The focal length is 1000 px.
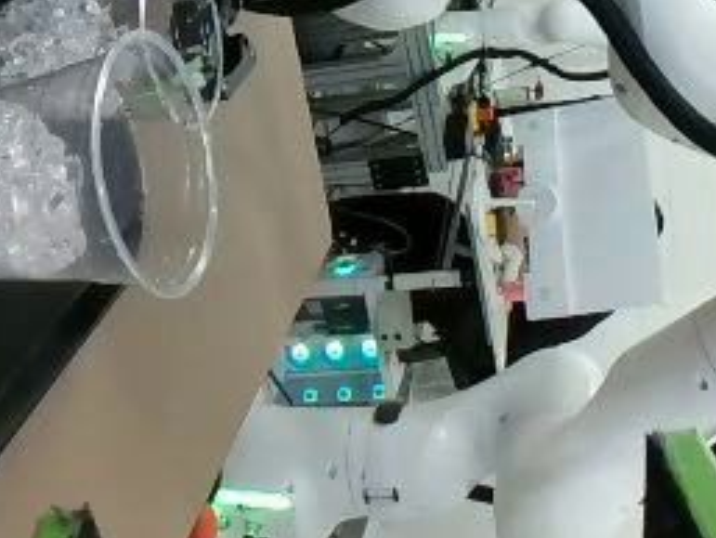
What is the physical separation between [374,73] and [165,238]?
7.622 ft

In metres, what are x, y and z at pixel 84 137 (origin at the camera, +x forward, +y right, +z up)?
(0.303, -0.085, 0.040)

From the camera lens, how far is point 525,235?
9.272 feet

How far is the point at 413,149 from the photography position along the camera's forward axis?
8.958ft

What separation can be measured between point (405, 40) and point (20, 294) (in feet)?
6.85

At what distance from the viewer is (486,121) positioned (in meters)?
2.96

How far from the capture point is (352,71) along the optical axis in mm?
2640

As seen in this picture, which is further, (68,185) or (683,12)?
(683,12)

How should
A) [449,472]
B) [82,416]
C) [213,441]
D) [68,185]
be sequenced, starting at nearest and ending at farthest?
[68,185], [82,416], [213,441], [449,472]

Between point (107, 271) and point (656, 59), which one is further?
point (656, 59)

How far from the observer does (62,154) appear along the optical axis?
30.8 centimetres

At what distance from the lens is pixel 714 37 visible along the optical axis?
0.60m

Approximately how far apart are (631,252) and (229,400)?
2009 millimetres

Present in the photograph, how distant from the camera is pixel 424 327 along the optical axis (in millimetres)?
3371

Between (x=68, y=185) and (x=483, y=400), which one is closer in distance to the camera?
(x=68, y=185)

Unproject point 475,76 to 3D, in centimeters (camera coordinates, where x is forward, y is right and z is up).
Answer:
(285.6, 34.0, 55.6)

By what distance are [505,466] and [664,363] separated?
0.597 feet

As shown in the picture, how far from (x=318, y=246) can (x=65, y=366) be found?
20.59 inches

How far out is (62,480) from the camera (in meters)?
0.54

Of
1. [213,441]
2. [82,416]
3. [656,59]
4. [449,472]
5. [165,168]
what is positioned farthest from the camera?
[449,472]

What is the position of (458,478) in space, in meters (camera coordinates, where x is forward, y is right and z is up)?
(0.959, 0.097, -0.204)

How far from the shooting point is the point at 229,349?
781 mm

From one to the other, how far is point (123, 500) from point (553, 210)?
227.9cm
